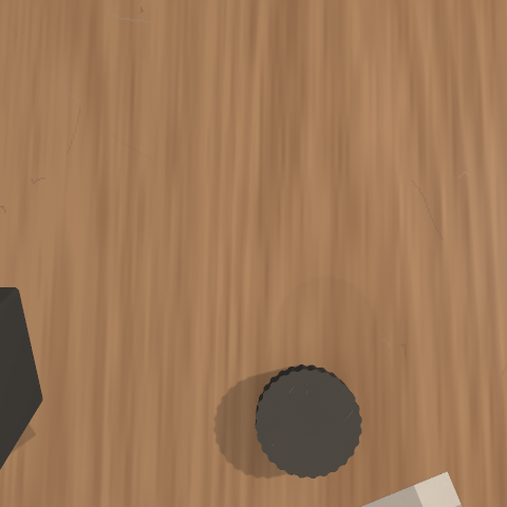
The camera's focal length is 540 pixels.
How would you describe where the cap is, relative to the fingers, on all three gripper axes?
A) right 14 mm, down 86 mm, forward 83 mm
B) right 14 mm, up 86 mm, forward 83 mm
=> A)
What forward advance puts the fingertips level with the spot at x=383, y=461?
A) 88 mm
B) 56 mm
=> A)
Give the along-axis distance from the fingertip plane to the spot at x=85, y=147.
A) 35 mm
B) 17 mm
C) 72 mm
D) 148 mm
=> D)
